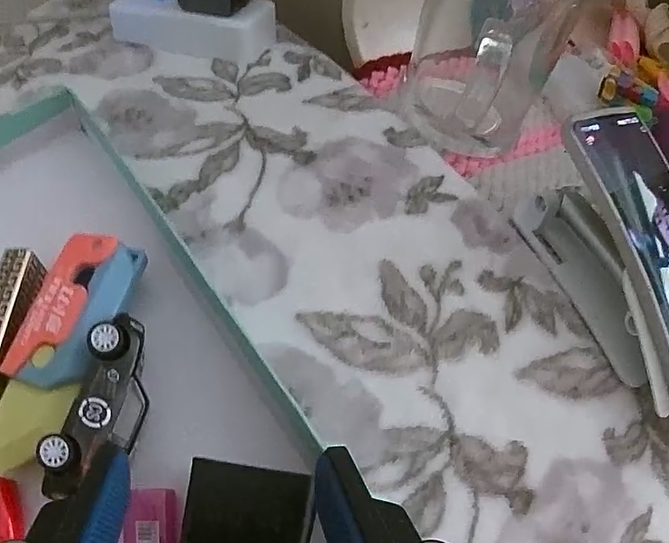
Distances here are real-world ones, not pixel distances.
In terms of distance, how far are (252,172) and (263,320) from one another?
0.278 feet

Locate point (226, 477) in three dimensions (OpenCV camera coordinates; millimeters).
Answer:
(-31, 62, 140)

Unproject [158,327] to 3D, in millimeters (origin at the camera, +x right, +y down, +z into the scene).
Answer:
(-72, 23, 197)

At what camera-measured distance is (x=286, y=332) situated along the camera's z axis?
0.668 ft

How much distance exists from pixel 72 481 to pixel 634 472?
22.6 cm

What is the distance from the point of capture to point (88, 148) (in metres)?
0.252

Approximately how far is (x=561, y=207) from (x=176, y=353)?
20.3cm

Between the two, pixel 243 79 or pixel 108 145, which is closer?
pixel 108 145

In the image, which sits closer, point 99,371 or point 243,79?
point 99,371

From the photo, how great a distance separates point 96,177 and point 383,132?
0.517ft

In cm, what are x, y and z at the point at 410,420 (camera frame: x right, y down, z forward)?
(3.1, 5.6, 18.8)

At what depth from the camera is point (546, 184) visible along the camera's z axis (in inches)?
11.17

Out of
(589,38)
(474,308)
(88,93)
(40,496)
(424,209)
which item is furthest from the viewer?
(589,38)

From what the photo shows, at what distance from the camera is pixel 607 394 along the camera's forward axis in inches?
7.98

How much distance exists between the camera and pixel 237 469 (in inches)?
5.58

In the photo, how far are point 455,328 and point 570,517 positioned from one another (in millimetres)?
95

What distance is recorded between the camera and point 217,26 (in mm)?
289

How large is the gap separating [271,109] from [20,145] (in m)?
0.146

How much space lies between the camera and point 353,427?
18.5cm

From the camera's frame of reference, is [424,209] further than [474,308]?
Yes

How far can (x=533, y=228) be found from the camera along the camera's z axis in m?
0.250

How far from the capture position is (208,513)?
13.5 centimetres

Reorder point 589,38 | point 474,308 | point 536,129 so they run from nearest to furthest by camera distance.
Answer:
point 474,308, point 536,129, point 589,38
